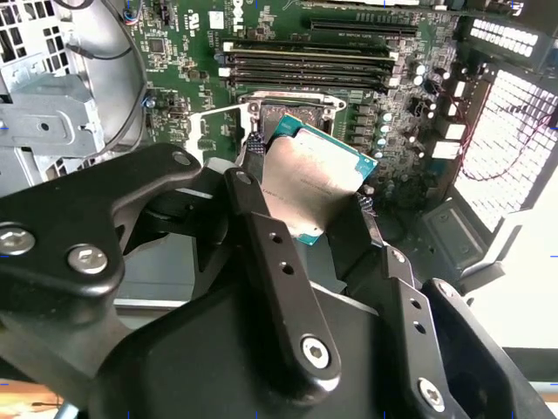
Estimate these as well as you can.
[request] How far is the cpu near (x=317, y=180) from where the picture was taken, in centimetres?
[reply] 14.4
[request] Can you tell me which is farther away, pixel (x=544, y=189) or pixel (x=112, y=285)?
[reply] pixel (x=544, y=189)
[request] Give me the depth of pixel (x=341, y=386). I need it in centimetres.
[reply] 6.6
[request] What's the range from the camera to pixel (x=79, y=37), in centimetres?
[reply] 30.7
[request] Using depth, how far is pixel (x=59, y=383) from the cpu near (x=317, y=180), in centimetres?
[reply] 11.0
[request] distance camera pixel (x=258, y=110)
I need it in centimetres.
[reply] 32.8
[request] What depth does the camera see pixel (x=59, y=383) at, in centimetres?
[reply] 5.8
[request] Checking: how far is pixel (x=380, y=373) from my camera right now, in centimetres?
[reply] 7.4
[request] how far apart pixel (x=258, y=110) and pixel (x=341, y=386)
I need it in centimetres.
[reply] 29.3
